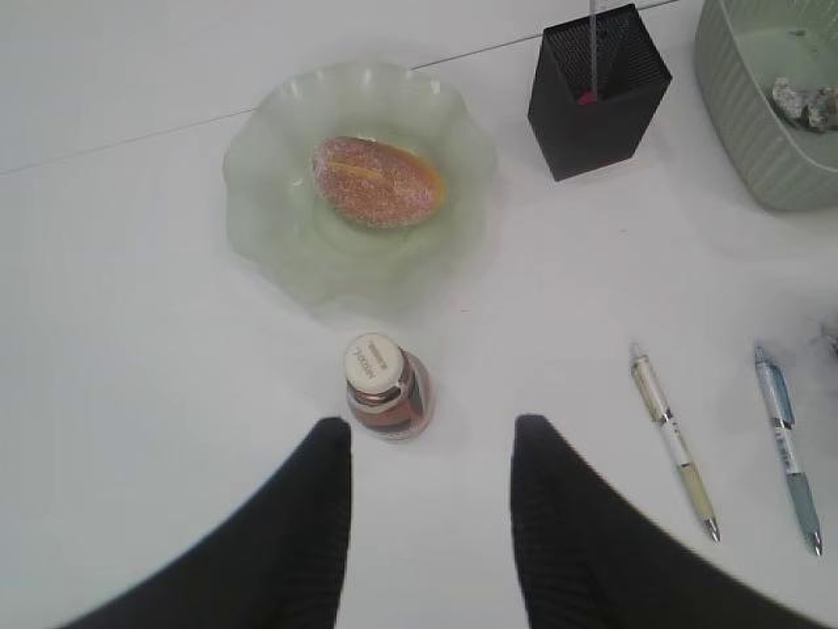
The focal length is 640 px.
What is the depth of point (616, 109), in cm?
47.0
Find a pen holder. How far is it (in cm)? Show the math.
Pixel: (583, 138)
Edges: (529, 112), (665, 67)
Apparent span = √((665 − 529)² + (112 − 67)²) = 143 px
Physical span ≈ 11.9 cm
Distance = focal length × physical span ÷ apparent span = 640 × 11.9 ÷ 143 = 53.3 cm
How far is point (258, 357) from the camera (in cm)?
52.2
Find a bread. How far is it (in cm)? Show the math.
Pixel: (373, 182)
Edges: (314, 171), (443, 200)
Apparent span = √((443 − 314)² + (200 − 171)²) = 132 px
Physical span ≈ 10.7 cm
Distance = focal length × physical span ÷ apparent span = 640 × 10.7 ÷ 132 = 51.9 cm
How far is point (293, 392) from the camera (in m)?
0.511
